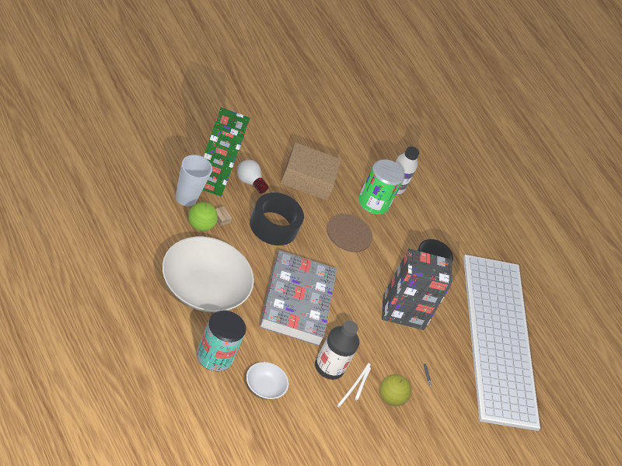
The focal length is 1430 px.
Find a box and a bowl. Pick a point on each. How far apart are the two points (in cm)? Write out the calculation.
Box: pixel (224, 148), depth ~ 299.9 cm
Bowl: pixel (267, 380), depth ~ 282.4 cm
Difference across the image ~ 47.8 cm
Depth difference = 299.9 - 282.4 = 17.5 cm
Distance = sqrt(difference across the image**2 + depth difference**2) = sqrt(47.8**2 + 17.5**2) = 50.9 cm
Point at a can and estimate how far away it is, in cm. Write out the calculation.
Position in the image: (221, 340)
Edge pixels: (208, 369), (233, 312)
Apparent size = sqrt((233 - 208)**2 + (369 - 312)**2) = 62 px
Real size ~ 12.6 cm
Distance = focal length * real size / apparent size = 1430 * 12.6 / 62 = 290.6 cm
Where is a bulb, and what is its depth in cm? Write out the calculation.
Position in the image: (252, 175)
Edge pixels: (240, 163), (267, 189)
Apparent size = sqrt((267 - 240)**2 + (189 - 163)**2) = 37 px
Real size ~ 8.3 cm
Distance = focal length * real size / apparent size = 1430 * 8.3 / 37 = 320.8 cm
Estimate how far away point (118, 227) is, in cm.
296.6
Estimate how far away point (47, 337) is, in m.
2.743
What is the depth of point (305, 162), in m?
3.171
